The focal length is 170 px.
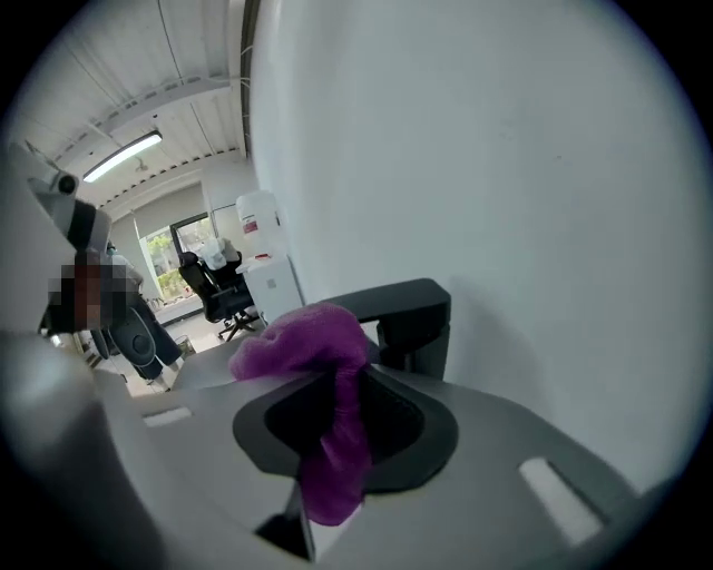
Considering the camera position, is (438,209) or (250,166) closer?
(438,209)

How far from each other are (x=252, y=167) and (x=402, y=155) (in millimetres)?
4174

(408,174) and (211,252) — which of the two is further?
(211,252)

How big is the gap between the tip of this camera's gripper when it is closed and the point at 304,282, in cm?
86.4

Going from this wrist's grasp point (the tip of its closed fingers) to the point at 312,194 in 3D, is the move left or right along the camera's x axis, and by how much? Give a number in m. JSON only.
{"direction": "left", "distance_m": 0.104}

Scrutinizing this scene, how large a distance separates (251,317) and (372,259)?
2.422 m

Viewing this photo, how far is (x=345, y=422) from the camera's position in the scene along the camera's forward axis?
0.097 metres

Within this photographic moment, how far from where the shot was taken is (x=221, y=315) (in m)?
1.704

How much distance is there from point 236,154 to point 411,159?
443.6 centimetres

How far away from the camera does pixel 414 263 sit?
18.7cm

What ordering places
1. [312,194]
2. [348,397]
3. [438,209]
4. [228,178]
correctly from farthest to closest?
[228,178], [312,194], [438,209], [348,397]

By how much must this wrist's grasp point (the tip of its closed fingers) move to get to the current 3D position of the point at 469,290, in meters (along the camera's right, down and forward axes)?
(0.109, -0.046, 0.029)

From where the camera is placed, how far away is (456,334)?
0.536ft

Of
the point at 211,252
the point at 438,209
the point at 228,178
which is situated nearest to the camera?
the point at 438,209

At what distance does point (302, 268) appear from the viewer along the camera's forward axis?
0.858 meters

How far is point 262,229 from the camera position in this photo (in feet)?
3.400

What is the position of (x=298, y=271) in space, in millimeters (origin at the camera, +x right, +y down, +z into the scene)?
(-375, -74, 1046)

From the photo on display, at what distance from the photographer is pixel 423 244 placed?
0.543 ft

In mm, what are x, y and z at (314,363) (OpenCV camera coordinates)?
(-26, 50, 96)

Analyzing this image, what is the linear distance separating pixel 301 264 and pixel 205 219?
3.852 metres

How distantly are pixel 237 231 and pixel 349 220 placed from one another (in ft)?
11.522

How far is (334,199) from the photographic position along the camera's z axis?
0.987ft

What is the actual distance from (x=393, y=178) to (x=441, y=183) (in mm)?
60

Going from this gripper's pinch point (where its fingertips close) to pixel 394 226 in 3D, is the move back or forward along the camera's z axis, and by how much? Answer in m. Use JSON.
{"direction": "forward", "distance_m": 0.087}

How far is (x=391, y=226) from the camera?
0.198 metres

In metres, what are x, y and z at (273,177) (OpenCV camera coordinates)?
(-0.506, -0.642, 0.871)

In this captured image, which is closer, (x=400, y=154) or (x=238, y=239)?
(x=400, y=154)
